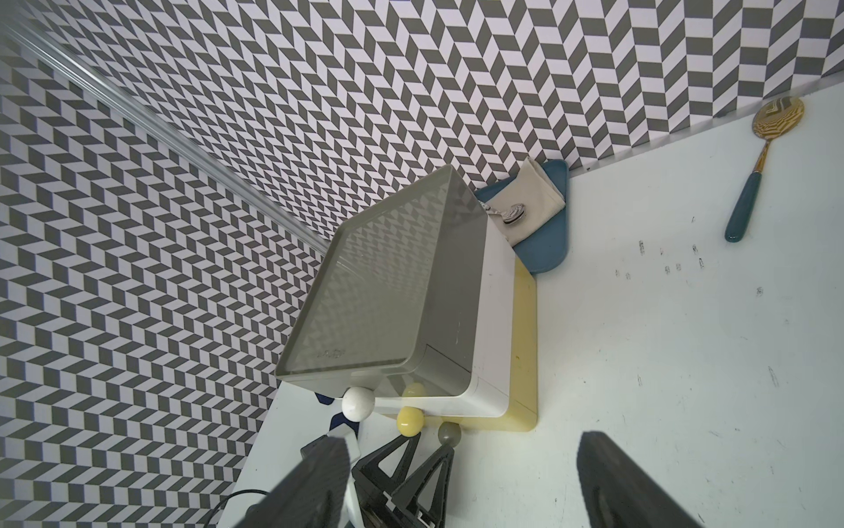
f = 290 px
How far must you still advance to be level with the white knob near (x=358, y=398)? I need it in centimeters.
12.0 centimeters

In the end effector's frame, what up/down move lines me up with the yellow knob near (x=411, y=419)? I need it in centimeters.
Down 16.8 centimeters

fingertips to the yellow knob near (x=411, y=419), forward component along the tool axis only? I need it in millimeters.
146 millimeters

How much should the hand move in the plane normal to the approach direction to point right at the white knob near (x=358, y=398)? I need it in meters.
Left 0.074 meters and down 0.114 meters

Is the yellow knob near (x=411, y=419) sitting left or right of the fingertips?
Left

